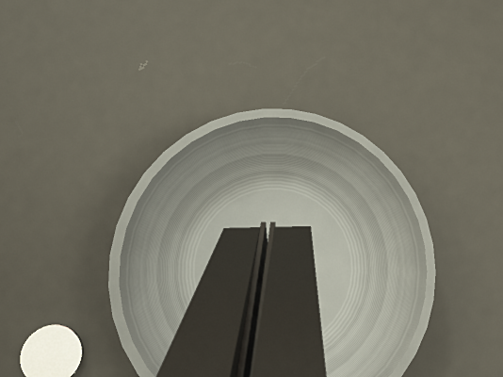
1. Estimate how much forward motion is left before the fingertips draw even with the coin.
Roughly 48 millimetres.
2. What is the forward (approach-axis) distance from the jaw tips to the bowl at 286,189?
Roughly 92 millimetres.
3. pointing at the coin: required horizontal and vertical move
Left by 75 millimetres, down by 76 millimetres.
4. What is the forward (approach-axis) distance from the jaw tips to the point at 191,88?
Roughly 115 millimetres.
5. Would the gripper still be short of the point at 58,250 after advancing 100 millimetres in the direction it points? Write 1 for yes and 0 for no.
0
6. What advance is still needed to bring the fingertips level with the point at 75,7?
Roughly 129 millimetres.
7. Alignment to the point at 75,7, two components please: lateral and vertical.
Left by 81 millimetres, up by 12 millimetres.
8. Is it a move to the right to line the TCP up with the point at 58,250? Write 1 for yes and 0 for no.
0
